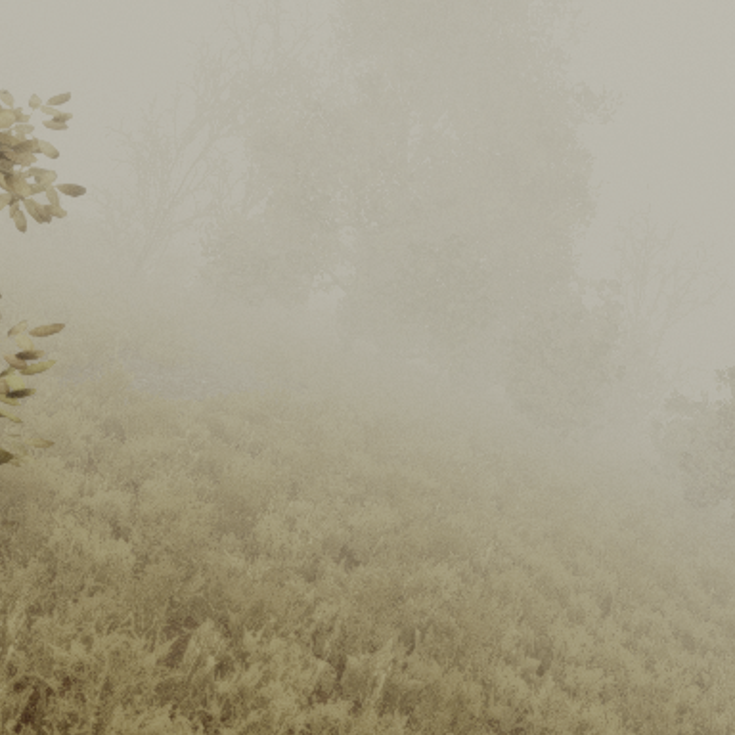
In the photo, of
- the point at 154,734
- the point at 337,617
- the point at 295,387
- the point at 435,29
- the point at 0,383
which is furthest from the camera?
the point at 435,29

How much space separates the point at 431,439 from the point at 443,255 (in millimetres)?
11108

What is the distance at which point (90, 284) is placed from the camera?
75.6ft

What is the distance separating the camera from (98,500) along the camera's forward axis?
21.4ft

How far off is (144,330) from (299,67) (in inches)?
537

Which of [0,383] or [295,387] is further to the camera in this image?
[295,387]

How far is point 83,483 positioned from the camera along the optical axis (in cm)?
698

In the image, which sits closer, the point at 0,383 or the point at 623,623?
the point at 0,383

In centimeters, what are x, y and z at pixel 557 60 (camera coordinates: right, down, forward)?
(830, -1341, 2482)

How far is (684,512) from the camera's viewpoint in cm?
1593

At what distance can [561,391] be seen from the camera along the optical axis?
67.6 ft

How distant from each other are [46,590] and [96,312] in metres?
11.5

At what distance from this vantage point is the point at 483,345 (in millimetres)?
26079

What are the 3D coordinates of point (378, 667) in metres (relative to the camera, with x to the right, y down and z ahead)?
(0.12, 2.40, 5.20)

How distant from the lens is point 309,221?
20668 millimetres

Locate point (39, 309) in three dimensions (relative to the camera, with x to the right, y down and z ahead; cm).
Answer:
(-702, -136, 1428)

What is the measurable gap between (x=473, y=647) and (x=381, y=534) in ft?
9.40

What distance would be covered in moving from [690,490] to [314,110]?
16608 millimetres

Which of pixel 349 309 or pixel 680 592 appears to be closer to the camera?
pixel 680 592

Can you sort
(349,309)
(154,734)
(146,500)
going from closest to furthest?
(154,734)
(146,500)
(349,309)

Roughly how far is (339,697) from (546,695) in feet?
6.51

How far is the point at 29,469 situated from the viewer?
6148 millimetres

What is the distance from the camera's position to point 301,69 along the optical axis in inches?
881
